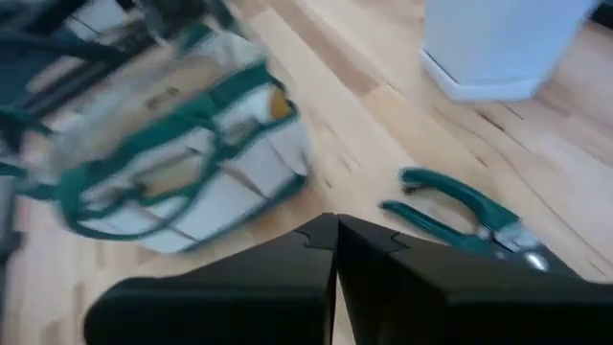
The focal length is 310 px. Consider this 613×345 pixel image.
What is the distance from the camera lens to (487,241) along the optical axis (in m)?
0.244

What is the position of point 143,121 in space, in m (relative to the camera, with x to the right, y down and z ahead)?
(-0.156, -0.051, 0.295)

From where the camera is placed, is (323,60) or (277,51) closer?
(323,60)

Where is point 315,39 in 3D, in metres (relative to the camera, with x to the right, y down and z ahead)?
(0.012, -0.188, 0.433)

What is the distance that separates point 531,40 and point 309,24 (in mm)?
295

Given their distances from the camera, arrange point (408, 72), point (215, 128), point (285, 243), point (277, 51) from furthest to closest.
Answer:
point (277, 51), point (408, 72), point (215, 128), point (285, 243)

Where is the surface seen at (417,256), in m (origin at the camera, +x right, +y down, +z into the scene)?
(0.022, 0.016, 0.061)

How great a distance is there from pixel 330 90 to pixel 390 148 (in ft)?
0.369

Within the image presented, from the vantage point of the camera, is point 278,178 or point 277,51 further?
point 277,51

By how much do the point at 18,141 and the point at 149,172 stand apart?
1.700 ft

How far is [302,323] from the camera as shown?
3.6 cm

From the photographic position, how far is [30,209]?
459 mm

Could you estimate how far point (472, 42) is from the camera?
9.92 inches

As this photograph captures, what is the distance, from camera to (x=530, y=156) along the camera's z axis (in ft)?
0.880

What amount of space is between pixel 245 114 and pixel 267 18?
0.338 metres

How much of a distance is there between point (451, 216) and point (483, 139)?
0.271 ft

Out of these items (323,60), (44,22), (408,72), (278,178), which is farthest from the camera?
(44,22)

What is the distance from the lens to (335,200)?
12.12 inches

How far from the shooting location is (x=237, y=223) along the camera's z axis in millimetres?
319

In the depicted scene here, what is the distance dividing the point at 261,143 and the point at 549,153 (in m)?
0.244

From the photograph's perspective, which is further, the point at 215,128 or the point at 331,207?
the point at 331,207

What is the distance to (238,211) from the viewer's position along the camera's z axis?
11.83 inches

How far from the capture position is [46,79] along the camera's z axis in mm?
617
